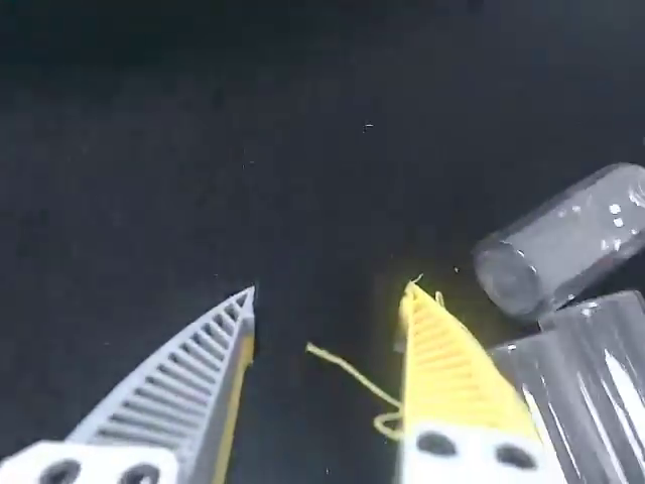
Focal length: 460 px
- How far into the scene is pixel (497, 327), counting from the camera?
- 21.6 cm
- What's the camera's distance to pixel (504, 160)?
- 25.6 cm
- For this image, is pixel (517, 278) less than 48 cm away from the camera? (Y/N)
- Y
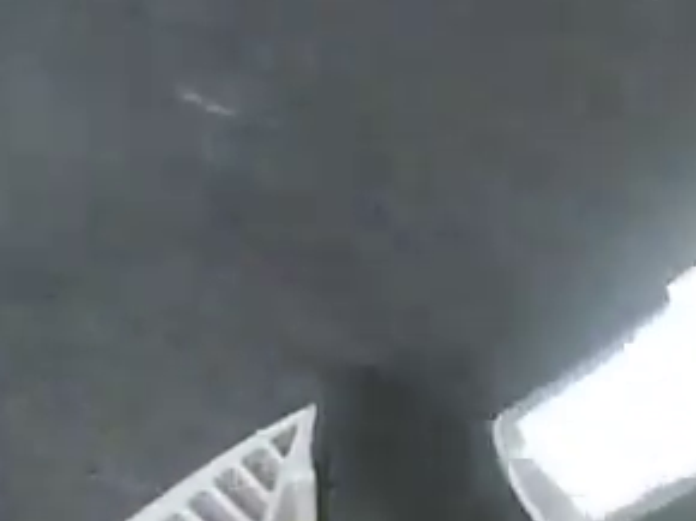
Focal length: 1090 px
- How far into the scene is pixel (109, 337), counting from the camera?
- 12.8 cm
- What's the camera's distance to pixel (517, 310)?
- 12.3 cm
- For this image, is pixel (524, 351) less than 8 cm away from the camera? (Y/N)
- N
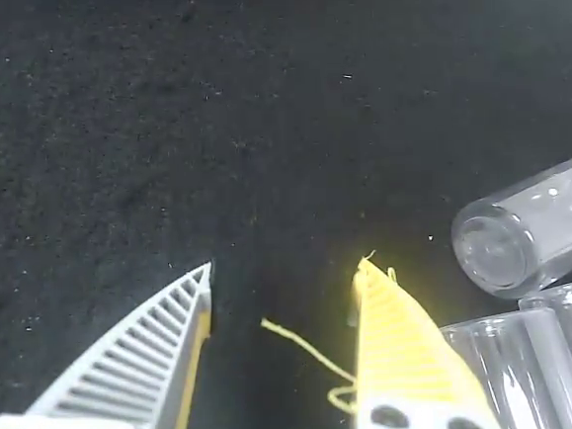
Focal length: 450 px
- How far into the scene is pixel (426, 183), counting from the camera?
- 21.8 cm
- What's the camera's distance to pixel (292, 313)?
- 17.7 cm
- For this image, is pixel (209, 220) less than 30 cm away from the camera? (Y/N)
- Y
